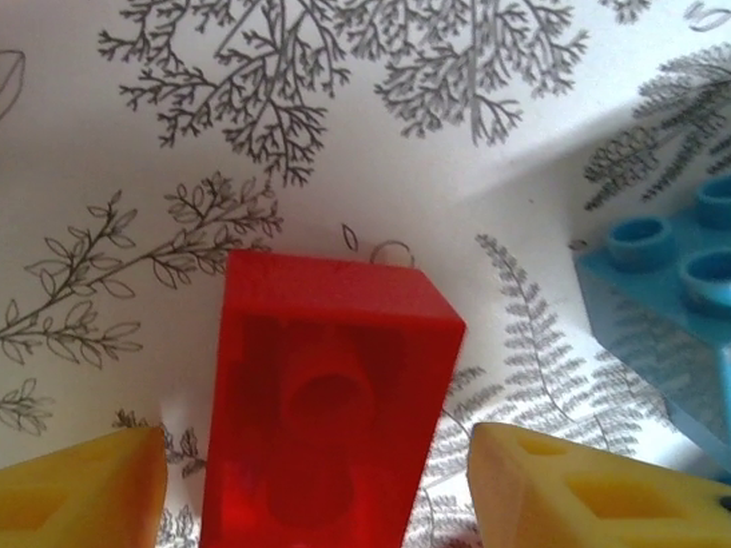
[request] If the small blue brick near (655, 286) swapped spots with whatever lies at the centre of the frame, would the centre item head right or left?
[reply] right
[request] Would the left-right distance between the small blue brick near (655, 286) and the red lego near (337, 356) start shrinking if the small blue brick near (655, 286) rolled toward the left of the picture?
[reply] yes
